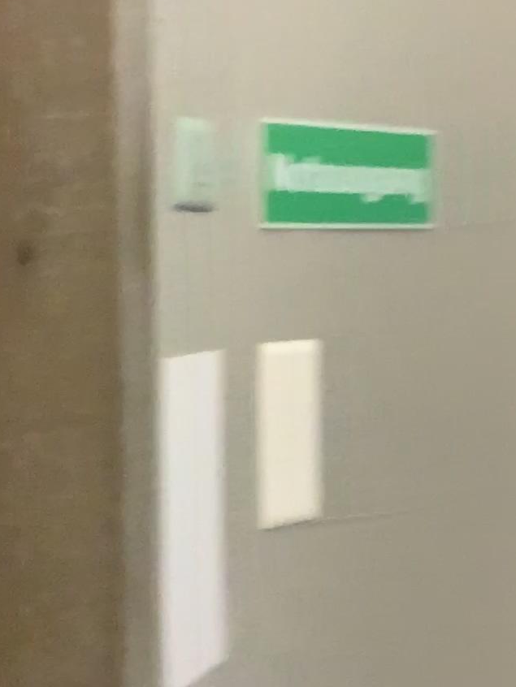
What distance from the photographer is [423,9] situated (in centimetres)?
161

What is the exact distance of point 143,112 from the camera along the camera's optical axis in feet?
3.52

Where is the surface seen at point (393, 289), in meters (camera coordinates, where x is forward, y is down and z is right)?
(1.61, -0.07, 0.16)

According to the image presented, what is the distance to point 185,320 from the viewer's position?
1.32 m

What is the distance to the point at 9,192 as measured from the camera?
1.09 meters

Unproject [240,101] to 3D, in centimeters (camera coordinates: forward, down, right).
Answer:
(139, -26, -2)

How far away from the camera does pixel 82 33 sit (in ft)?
3.57

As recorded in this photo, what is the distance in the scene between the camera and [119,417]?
1092 mm

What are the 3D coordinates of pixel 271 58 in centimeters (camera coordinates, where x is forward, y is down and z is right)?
(142, -31, 1)

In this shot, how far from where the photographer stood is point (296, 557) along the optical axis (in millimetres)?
1478

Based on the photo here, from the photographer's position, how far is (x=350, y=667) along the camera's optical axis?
158 centimetres

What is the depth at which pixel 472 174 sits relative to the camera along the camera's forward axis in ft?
5.52
